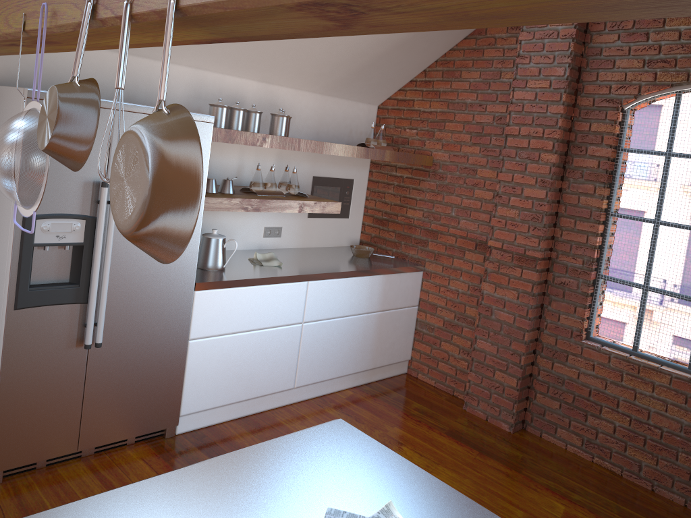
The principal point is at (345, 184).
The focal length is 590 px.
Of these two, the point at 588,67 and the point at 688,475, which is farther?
the point at 588,67

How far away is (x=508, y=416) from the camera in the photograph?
12.7 ft

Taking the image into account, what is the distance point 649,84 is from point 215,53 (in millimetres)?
2623

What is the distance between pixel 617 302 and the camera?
22.2 feet

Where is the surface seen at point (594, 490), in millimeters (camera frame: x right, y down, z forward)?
(1378, 1694, 3281)

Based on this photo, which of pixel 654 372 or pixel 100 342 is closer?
pixel 100 342

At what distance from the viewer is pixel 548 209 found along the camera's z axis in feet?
12.3

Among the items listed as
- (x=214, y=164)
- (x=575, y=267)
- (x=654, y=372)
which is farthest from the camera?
(x=214, y=164)

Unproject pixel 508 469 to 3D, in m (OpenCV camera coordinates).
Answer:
(0.93, 1.63, 3.39)

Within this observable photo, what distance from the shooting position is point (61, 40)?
1.51 meters

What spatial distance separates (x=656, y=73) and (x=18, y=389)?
371 cm

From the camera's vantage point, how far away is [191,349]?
10.7 feet

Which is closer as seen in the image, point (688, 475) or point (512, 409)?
point (688, 475)

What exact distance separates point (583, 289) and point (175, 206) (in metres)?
3.36

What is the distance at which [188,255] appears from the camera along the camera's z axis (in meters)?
3.14

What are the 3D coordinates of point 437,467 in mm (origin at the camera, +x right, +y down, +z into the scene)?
(514, 1577, 3311)

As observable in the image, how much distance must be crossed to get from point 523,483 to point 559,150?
195 centimetres

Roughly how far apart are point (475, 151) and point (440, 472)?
214 cm

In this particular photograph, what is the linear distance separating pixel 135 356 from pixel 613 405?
9.01 ft

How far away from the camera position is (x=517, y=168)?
391 centimetres

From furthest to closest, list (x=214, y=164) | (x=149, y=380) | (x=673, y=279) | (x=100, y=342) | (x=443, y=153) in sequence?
(x=673, y=279) > (x=443, y=153) > (x=214, y=164) > (x=149, y=380) > (x=100, y=342)

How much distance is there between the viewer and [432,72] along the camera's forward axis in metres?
4.62

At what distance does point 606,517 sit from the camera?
9.96ft
